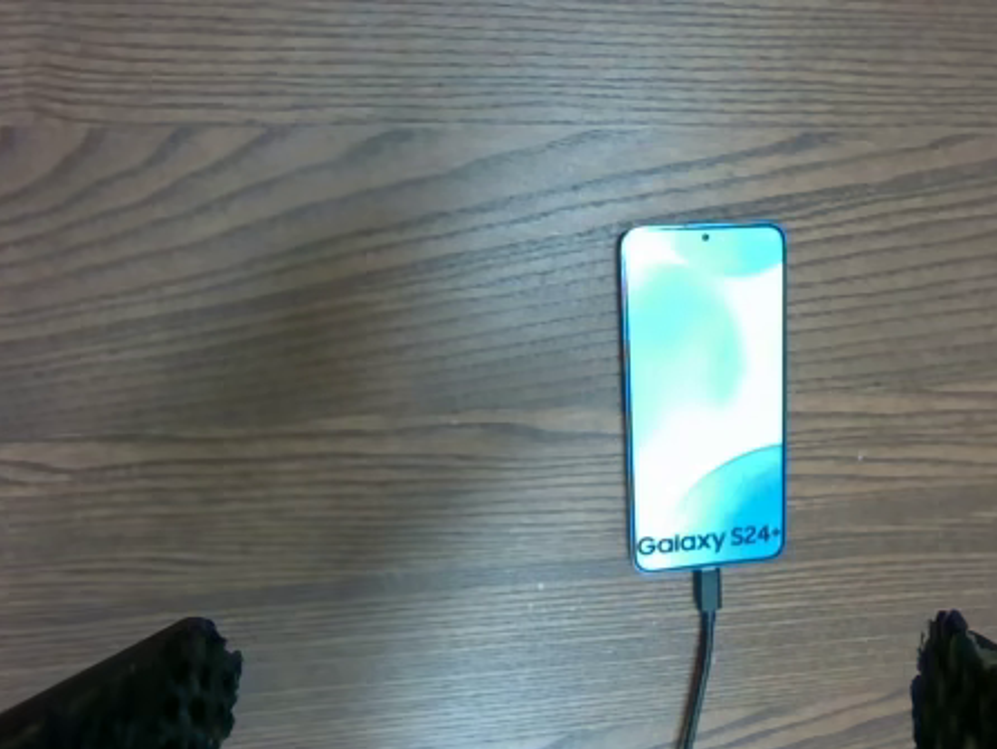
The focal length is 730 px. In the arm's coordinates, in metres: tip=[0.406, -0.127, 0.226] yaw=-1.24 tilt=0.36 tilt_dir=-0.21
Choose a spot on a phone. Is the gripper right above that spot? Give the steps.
Phone: pixel (703, 269)
Going straight down, the gripper lands at: (481, 401)
Gap right in the image ≈ 0.096 m
Gap up in the image ≈ 0.058 m
Image right, in the arm's axes = (cos(yaw), sin(yaw)) = (cos(-1.24), sin(-1.24)) = (0.325, -0.946)
Image up, in the arm's axes = (-sin(yaw), cos(yaw)) = (0.946, 0.325)
Move = gap right × image right + gap up × image up = 0.096 × (0.325, -0.946) + 0.058 × (0.946, 0.325) = (0.086, -0.072) m
Target = tip + move = (0.406, -0.127) + (0.086, -0.072) = (0.492, -0.199) m
Distance to move = √(0.086² + (-0.072)²) = 0.112 m
Lined up (within 0.02 m)? 0.112 ≥ 0.02, so no
